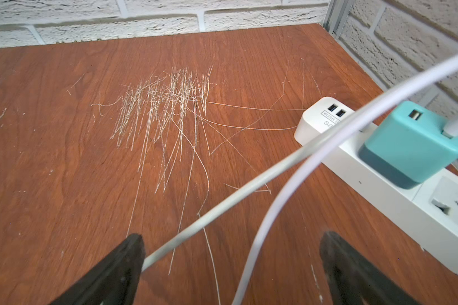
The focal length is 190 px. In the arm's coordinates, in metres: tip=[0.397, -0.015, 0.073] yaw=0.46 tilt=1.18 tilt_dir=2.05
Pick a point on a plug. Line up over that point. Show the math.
Plug: pixel (407, 149)
Where the gripper would land: (236, 266)
Gap right in the picture: about 0.123 m
Gap up in the picture: about 0.059 m
Picture right, in the arm's axes = (cos(yaw), sin(yaw)) = (cos(0.46), sin(0.46)) = (0.896, 0.444)
Picture up, in the arm's axes = (-sin(yaw), cos(yaw)) = (-0.444, 0.896)
Move = gap right * picture right + gap up * picture up = 0.123 * (0.896, 0.444) + 0.059 * (-0.444, 0.896) = (0.084, 0.107) m
New position = tip + move = (0.397, -0.015) + (0.084, 0.107) = (0.481, 0.092) m
Length of the move = sqrt(0.084^2 + 0.107^2) = 0.136 m
Lined up before the move (within 0.02 m)? 0.136 >= 0.02, so no
